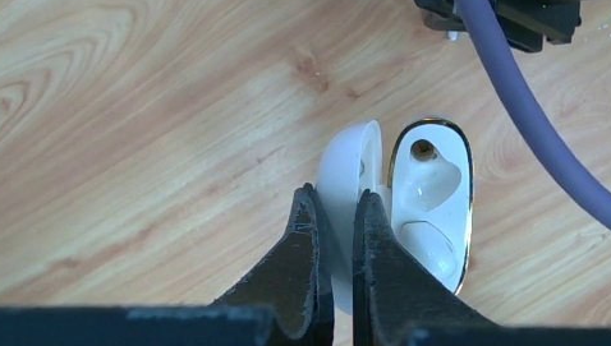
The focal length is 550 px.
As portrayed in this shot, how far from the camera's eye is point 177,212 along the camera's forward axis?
0.386 metres

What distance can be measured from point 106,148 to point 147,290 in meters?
0.102

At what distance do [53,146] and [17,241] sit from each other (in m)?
0.072

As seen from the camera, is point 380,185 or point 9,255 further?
point 9,255

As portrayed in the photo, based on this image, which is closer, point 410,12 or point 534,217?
point 410,12

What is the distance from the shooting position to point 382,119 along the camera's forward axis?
1.209 feet

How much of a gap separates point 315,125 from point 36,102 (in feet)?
0.604

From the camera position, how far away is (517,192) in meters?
0.374

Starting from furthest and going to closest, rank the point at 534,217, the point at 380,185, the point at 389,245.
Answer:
the point at 534,217 > the point at 380,185 > the point at 389,245

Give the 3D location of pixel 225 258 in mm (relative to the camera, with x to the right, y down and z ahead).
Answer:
(-54, 58, 391)

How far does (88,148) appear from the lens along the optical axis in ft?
1.247

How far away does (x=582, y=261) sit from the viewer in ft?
1.253

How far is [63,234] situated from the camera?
392 mm

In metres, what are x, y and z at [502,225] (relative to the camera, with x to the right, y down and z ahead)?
(0.138, 0.036, 0.379)

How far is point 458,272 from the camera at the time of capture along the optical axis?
150 millimetres

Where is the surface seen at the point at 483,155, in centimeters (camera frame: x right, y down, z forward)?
(12.2, -1.2, 37.0)

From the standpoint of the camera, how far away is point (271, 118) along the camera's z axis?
0.371m

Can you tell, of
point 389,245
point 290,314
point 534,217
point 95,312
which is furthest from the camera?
point 534,217

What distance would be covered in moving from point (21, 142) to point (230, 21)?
16.2cm

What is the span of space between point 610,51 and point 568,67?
0.031m

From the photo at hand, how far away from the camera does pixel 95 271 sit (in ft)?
1.301

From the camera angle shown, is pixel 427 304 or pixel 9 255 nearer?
pixel 427 304

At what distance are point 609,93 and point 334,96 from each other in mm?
188
